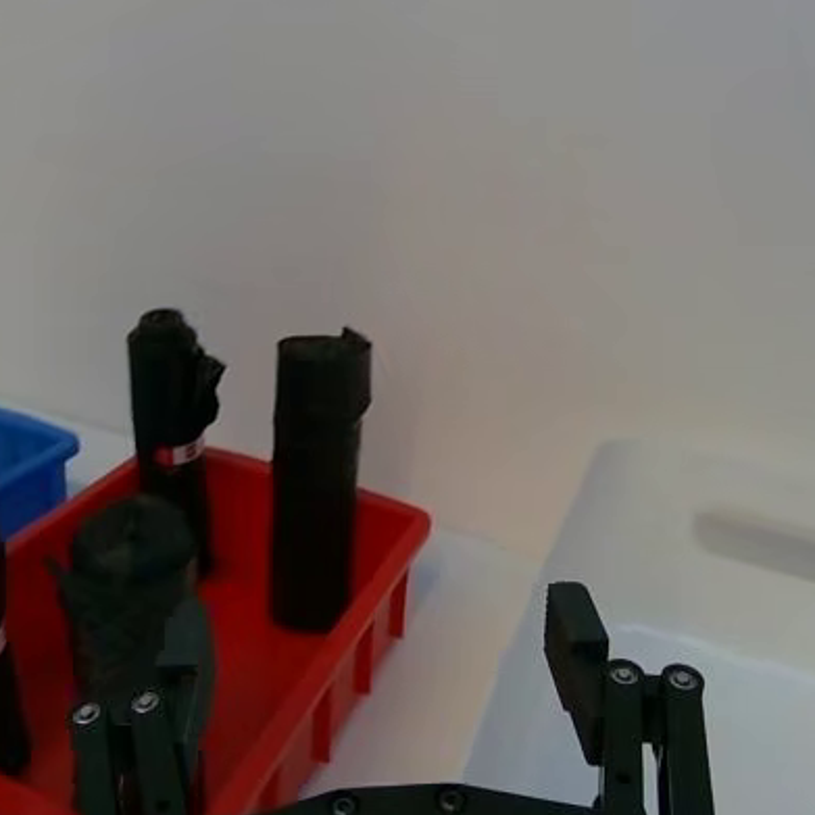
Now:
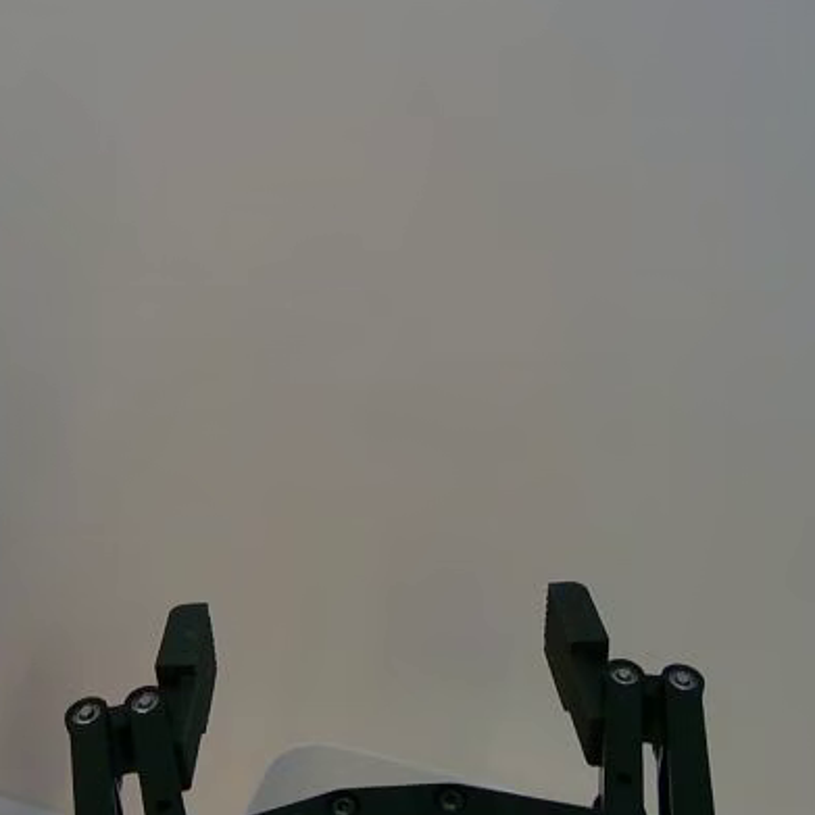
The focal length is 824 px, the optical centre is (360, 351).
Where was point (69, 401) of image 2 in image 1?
[397, 147]
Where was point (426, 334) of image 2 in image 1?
[750, 31]
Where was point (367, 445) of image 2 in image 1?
[687, 154]
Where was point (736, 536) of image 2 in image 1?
out of view
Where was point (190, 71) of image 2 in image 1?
out of view
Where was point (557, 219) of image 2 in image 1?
out of view
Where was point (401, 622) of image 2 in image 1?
[721, 328]
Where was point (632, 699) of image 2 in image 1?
on the gripper
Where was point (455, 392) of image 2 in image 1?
[782, 89]
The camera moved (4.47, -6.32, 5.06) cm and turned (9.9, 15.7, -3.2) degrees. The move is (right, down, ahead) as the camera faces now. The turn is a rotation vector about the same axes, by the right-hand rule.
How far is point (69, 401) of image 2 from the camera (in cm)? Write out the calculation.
Same point in image 1: (397, 147)
Lens distortion: small
Corrected for the turn = (397, 147) rotated by (-9.9, -15.7, 3.2) degrees = (177, 287)
Parallax in y = 287 - 401 = -114 px
Pixels from centre = 287 - 351 = -64 px
Depth = (focal length · move down - pixels from centre · move ahead) / parallax = (824 · (-6.32) - (-64) · 5.06) / (-114) = (-5207.68 - (-323.84)) / (-114) = -4883.84 / (-114) = 42.8 cm
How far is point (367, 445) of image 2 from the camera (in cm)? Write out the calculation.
Same point in image 1: (687, 154)
Lens distortion: small
Corrected for the turn = (687, 154) rotated by (-9.9, -15.7, 3.2) degrees = (447, 319)
Parallax in y = 319 - 445 = -126 px
Pixels from centre = 319 - 351 = -32 px
Depth = (focal length · move down - pixels from centre · move ahead) / parallax = (824 · (-6.32) - (-32) · 5.06) / (-126) = (-5207.68 - (-161.92)) / (-126) = -5045.76 / (-126) = 40.0 cm
